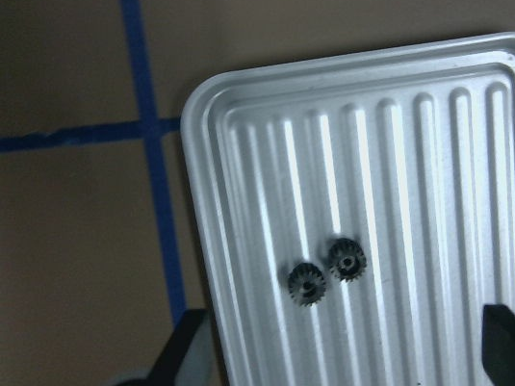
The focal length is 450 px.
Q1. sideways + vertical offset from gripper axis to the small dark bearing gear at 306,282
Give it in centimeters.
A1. left 1.5 cm, down 2.6 cm

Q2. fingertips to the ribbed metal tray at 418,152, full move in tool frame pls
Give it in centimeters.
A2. right 4.9 cm, up 5.0 cm, forward 10.2 cm

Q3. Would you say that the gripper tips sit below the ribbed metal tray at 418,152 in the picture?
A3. yes

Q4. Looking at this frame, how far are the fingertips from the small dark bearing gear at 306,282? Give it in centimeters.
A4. 10.3 cm

